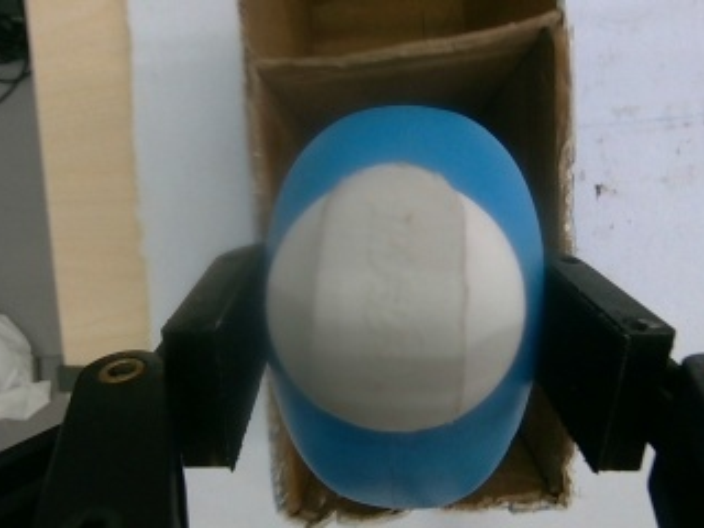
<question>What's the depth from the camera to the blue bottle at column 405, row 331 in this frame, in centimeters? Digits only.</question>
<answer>7.2</answer>
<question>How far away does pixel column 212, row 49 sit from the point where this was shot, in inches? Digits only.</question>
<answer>12.5</answer>
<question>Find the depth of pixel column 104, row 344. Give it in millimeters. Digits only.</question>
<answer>353</answer>
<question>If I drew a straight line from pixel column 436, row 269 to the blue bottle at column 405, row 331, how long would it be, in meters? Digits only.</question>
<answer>0.010</answer>
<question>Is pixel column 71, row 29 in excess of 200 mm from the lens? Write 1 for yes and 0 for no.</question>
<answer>1</answer>
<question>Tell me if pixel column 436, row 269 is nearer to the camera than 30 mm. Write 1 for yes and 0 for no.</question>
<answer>0</answer>
